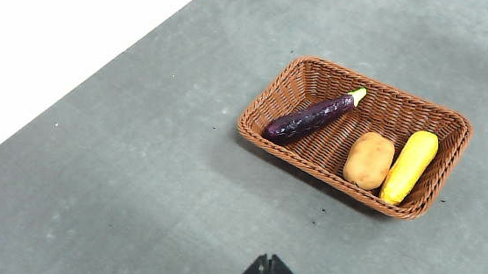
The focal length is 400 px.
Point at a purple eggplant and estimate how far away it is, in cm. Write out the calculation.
Pixel: (289, 128)
Edges: (265, 137), (357, 102)
Span in pixels = sqrt((357 - 265)**2 + (137 - 102)**2) = 98 px
Real span ~ 15.7 cm
Distance = focal length * real span / span in pixels = 400 * 15.7 / 98 = 64.1 cm
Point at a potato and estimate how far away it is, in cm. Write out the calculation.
Pixel: (371, 156)
Edges: (350, 151), (388, 170)
Span in pixels = sqrt((388 - 350)**2 + (170 - 151)**2) = 42 px
Real span ~ 6.1 cm
Distance = focal length * real span / span in pixels = 400 * 6.1 / 42 = 58.1 cm
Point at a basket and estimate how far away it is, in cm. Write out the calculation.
Pixel: (390, 112)
Edges: (271, 83), (446, 177)
Span in pixels = sqrt((446 - 271)**2 + (177 - 83)**2) = 199 px
Real span ~ 29.9 cm
Distance = focal length * real span / span in pixels = 400 * 29.9 / 199 = 60.1 cm
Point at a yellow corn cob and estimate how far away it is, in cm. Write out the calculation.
Pixel: (420, 150)
Edges: (396, 159), (420, 174)
Span in pixels = sqrt((420 - 396)**2 + (174 - 159)**2) = 28 px
Real span ~ 3.7 cm
Distance = focal length * real span / span in pixels = 400 * 3.7 / 28 = 52.9 cm
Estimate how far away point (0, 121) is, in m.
0.680
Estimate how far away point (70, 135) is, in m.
0.698
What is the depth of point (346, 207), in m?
0.567
